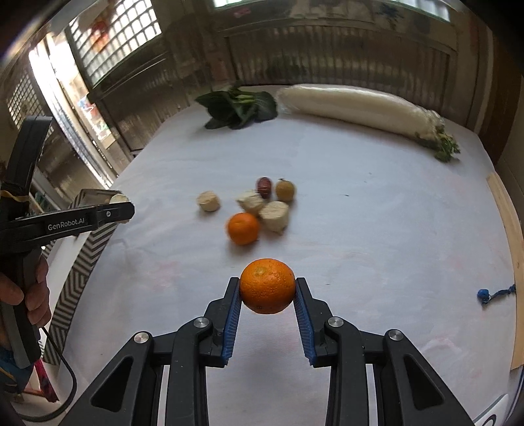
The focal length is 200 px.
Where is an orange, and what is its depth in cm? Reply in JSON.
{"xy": [266, 280], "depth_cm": 10.6}
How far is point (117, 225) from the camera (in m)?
0.27
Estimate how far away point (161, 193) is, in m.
0.28
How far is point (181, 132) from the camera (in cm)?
41.0
